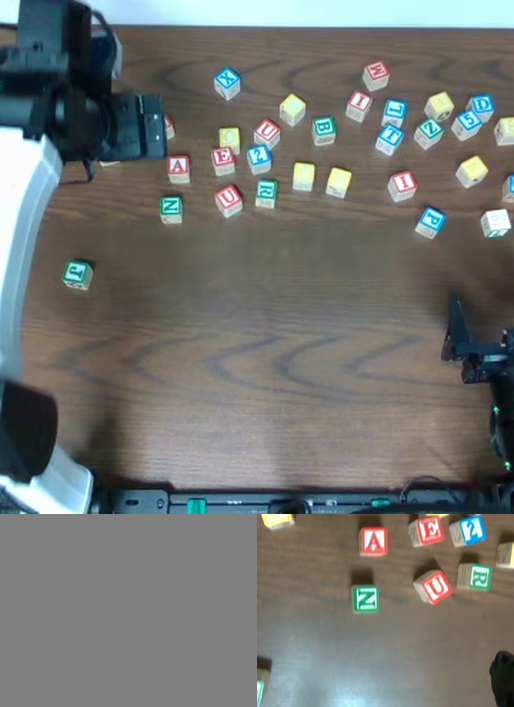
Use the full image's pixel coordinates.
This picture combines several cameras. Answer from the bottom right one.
Operator: How far away is the cube near <373, 541> from the hand's fingertips?
[A] 9.8cm
[B] 21.0cm
[C] 14.4cm
Robot: B
